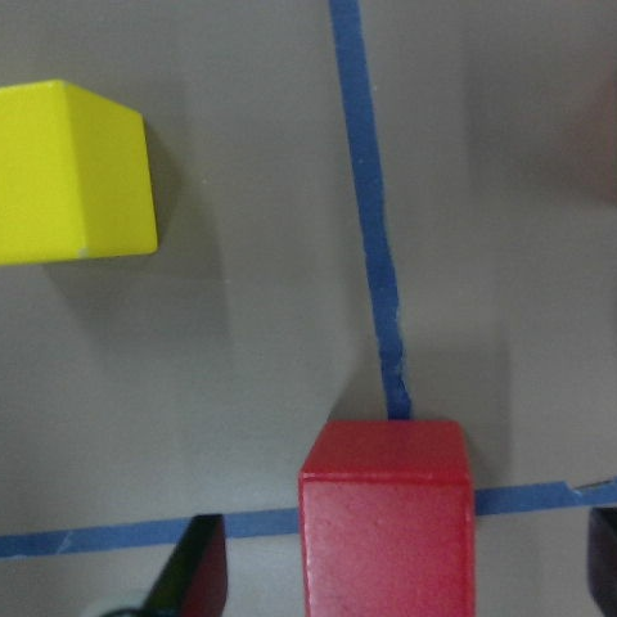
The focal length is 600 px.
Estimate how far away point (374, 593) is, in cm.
16.9
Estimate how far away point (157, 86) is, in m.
0.208
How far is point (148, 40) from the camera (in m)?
0.206
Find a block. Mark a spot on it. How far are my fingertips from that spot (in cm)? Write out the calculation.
Where the fingertips would meet: pixel (403, 525), depth: about 16.0 cm
Block: pixel (386, 487), depth: about 16.6 cm
Ahead = object depth - fingertip depth = 16.6 - 16.0 = 0.6 cm
Right of the fingertips: about -0.4 cm
Down from the fingertips: about -0.8 cm
Total distance = sqrt(ahead^2 + right^2 + down^2) = sqrt(0.6^2 + (-0.4)^2 + (-0.8)^2) = 1.1 cm
